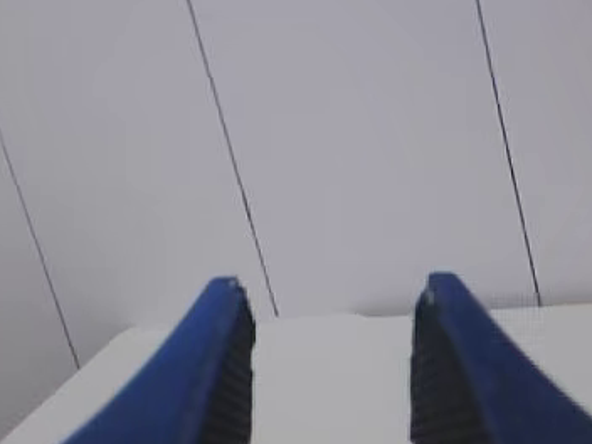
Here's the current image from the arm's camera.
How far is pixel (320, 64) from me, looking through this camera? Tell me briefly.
Pixel (320, 64) sits 1.13 meters from the camera.
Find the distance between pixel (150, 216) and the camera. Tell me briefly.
The distance between the lens and pixel (150, 216) is 1.36 meters.
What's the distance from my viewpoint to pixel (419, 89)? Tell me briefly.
The camera depth at pixel (419, 89) is 1.09 meters.
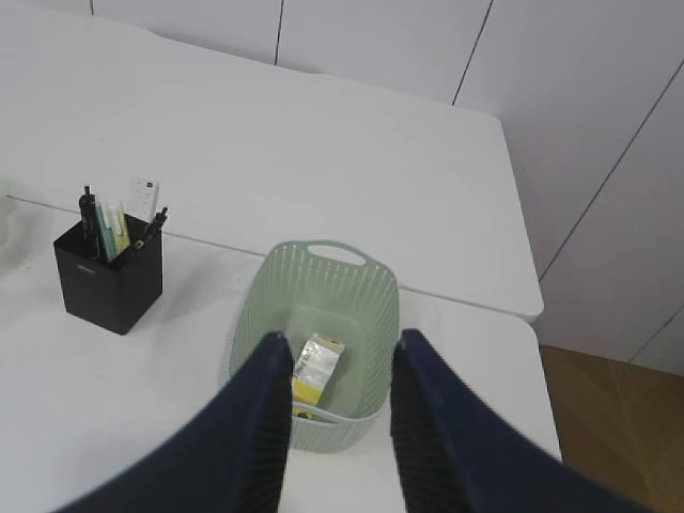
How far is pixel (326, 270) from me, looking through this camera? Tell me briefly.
Pixel (326, 270) sits 0.62 meters from the camera.
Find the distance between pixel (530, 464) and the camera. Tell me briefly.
The distance between the lens and pixel (530, 464) is 0.07 meters.
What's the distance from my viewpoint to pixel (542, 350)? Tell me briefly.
The camera depth at pixel (542, 350) is 1.62 meters.
